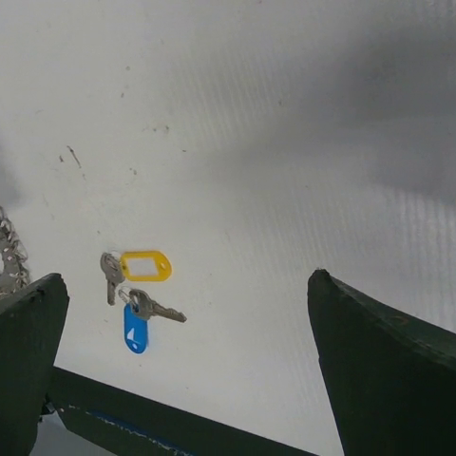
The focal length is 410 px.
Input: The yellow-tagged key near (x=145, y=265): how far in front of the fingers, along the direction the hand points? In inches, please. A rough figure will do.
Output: 3
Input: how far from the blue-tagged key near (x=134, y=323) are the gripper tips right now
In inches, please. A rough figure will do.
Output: 7
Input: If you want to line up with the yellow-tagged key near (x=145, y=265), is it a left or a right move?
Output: left
